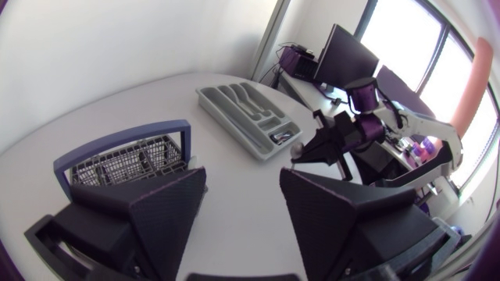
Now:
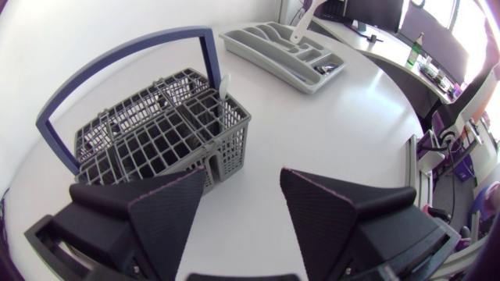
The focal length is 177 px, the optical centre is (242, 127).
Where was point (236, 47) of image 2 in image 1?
[207, 105]
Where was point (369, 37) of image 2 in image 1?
[333, 100]
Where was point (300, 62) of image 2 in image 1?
[259, 130]
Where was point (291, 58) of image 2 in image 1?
[252, 125]
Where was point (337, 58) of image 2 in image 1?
[295, 125]
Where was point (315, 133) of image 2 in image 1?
[259, 195]
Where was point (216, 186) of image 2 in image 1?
hidden
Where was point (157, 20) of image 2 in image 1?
[144, 58]
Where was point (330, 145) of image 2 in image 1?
[270, 206]
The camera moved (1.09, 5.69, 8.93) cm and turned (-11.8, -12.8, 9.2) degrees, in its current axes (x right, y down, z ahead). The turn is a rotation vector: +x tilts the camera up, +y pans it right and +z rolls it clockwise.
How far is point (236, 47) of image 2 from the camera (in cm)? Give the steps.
Match in image 1: (207, 105)
Lens distortion: too large to triangulate
Depth by eye: about 51.0 cm
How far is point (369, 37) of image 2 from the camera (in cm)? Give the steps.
Match in image 1: (333, 100)
Lens distortion: too large to triangulate
Depth by eye: about 90.1 cm
